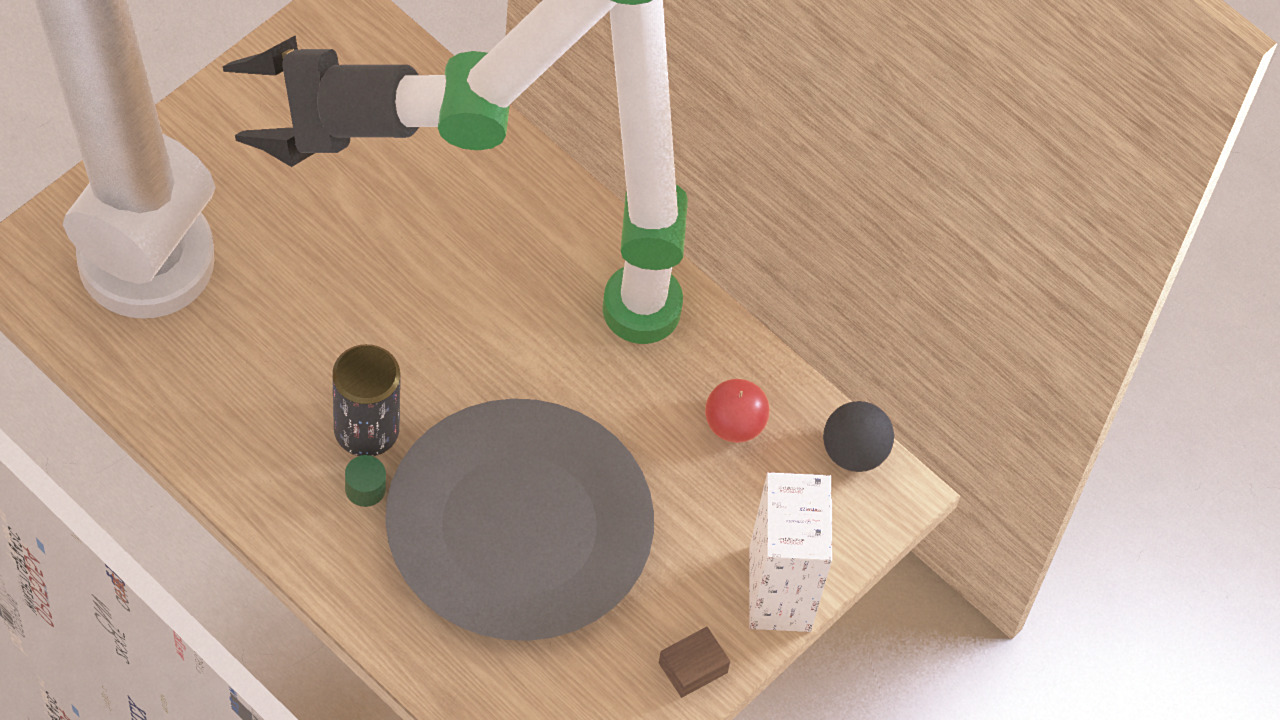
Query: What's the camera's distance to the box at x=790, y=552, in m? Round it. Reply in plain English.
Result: In this image, the depth of the box at x=790, y=552 is roughly 3.0 m.
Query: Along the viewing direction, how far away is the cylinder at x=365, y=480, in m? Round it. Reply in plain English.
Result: The distance from the camera to the cylinder at x=365, y=480 is 3.2 m.
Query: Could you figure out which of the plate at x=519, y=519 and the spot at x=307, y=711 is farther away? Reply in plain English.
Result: In this photo, of the plate at x=519, y=519 and the spot at x=307, y=711, the more distant one is the spot at x=307, y=711.
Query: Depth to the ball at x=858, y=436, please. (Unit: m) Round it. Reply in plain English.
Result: Relative to the camera, the ball at x=858, y=436 sits at a depth of 3.2 m.
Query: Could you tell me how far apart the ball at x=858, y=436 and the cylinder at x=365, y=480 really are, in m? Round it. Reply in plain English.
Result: Measured in 3D, the distance from the ball at x=858, y=436 to the cylinder at x=365, y=480 is 0.5 m.
